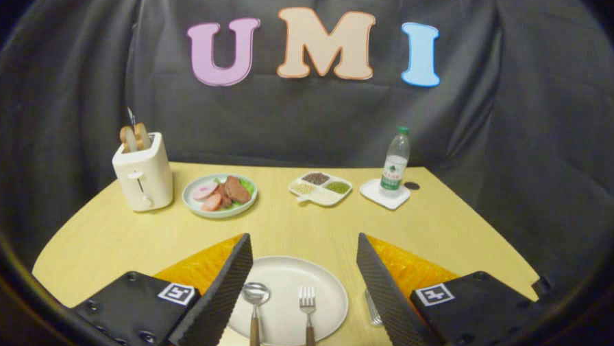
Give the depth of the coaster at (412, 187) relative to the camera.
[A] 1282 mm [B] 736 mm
B
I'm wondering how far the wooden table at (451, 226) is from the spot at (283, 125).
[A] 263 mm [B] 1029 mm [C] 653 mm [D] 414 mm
C
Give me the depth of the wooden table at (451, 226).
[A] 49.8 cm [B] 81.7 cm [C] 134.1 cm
A
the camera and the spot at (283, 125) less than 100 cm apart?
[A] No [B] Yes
B
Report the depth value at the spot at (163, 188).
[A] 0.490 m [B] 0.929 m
A
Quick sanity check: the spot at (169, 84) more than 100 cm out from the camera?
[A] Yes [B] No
B
